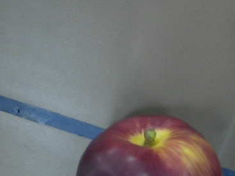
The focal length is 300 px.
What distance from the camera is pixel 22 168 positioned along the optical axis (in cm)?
20.0

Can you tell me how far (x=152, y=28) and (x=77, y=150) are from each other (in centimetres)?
9.2

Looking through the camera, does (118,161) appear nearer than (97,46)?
Yes

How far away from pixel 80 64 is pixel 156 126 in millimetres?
63

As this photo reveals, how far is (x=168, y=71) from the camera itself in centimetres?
18.2

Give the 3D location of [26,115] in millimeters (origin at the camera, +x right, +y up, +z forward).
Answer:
(-60, -18, 194)

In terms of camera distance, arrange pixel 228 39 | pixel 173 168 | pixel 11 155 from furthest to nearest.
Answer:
pixel 11 155
pixel 228 39
pixel 173 168

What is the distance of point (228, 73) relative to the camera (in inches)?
7.06

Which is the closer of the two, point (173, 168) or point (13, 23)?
point (173, 168)

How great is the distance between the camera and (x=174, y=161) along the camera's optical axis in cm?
13.7

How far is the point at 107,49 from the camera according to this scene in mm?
184

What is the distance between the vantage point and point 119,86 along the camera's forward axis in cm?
18.6

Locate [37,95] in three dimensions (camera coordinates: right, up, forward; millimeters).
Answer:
(-51, -5, 192)

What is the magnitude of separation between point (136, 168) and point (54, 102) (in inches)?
3.12

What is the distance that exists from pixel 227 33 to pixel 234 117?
2.01 inches

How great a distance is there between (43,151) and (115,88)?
65mm

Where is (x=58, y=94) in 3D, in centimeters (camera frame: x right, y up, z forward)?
(-3.8, -0.4, 19.0)

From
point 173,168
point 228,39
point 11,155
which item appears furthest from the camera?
point 11,155

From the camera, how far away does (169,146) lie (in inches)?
5.64

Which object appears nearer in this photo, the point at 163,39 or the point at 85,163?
the point at 85,163

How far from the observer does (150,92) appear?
0.185m

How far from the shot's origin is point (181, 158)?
0.453ft

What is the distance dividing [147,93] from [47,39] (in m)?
0.071
